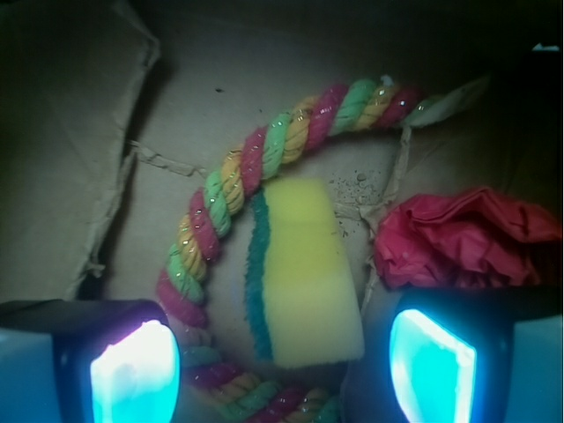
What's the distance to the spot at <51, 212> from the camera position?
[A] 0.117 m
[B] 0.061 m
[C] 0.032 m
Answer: [A]
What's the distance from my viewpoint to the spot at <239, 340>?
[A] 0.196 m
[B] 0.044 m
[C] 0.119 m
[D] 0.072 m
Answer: [C]
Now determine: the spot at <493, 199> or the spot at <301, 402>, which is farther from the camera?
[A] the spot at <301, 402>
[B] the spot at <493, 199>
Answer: [A]
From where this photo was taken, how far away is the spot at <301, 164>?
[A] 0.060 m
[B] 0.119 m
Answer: [B]
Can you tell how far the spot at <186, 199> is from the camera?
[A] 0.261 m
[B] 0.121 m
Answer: [B]
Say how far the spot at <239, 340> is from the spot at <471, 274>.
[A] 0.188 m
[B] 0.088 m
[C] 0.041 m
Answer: [B]
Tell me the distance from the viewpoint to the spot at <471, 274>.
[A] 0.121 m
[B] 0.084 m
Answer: [B]
